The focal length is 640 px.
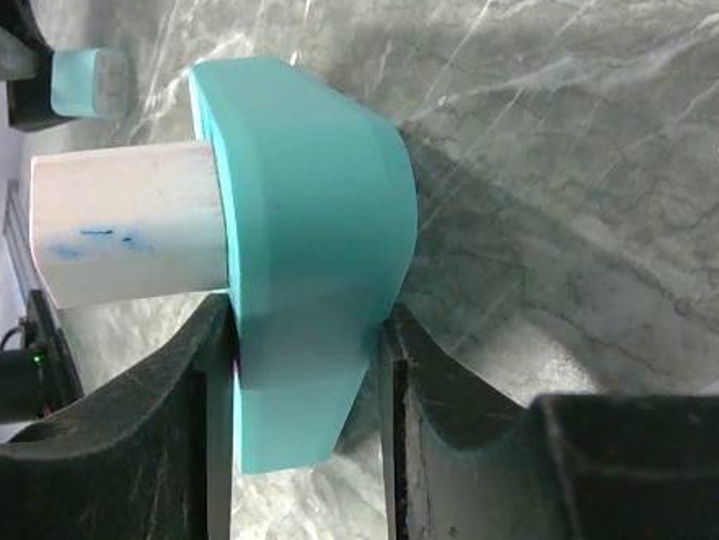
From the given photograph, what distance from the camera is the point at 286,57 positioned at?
245 millimetres

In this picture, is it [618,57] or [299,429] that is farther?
[299,429]

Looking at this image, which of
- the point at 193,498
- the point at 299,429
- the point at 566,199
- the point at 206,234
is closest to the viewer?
the point at 193,498

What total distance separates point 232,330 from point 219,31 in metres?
0.20

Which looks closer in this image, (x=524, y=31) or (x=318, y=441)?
(x=524, y=31)

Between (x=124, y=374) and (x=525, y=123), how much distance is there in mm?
110

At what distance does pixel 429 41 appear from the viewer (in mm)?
183

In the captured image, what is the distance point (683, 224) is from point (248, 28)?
203mm

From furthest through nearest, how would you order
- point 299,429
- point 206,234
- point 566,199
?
point 299,429 → point 566,199 → point 206,234

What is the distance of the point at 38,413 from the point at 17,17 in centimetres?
30.7

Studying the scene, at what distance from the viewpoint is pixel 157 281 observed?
123 mm

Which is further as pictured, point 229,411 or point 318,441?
point 318,441

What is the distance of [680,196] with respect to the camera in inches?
5.06

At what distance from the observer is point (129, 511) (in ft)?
0.23

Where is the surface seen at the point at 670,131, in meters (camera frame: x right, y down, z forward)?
(0.063, -0.028, 0.129)

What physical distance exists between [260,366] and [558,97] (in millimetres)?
92

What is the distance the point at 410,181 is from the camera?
0.349 feet

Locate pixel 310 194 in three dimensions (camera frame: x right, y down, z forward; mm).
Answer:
(-8, -12, 102)

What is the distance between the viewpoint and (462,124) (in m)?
0.17

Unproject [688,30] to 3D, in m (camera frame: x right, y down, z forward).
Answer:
(0.066, -0.048, 0.126)

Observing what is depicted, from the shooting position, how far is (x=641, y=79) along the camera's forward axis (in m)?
0.13

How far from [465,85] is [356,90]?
0.162 feet

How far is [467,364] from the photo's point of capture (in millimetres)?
175
